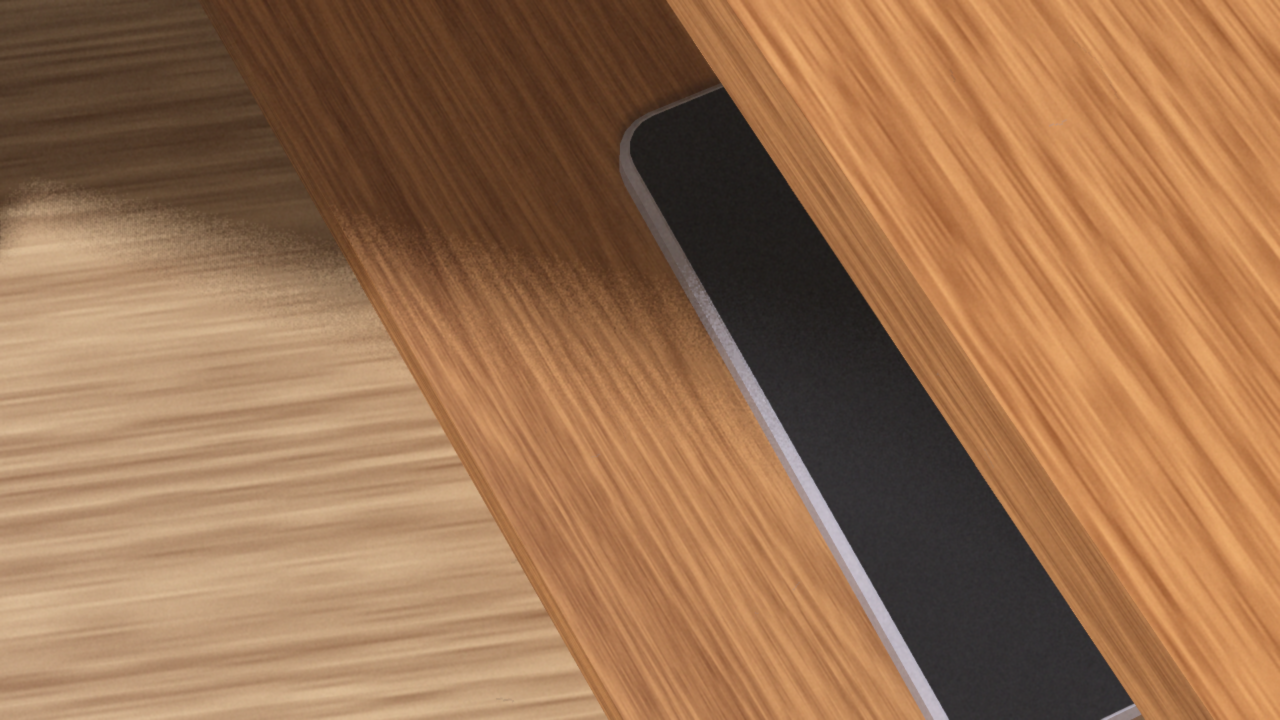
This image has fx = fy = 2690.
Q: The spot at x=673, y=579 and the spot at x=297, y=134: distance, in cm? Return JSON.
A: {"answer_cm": 12.3}
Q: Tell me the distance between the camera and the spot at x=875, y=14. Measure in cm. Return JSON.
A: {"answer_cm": 25.8}
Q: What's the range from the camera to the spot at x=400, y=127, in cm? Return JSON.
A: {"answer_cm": 54.3}
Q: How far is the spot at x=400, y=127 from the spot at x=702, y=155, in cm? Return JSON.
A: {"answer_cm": 6.2}
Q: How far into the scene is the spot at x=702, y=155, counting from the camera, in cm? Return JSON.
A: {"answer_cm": 53.1}
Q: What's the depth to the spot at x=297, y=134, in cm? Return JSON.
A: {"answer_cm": 54.2}
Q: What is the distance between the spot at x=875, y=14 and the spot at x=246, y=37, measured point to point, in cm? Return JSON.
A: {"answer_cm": 31.4}
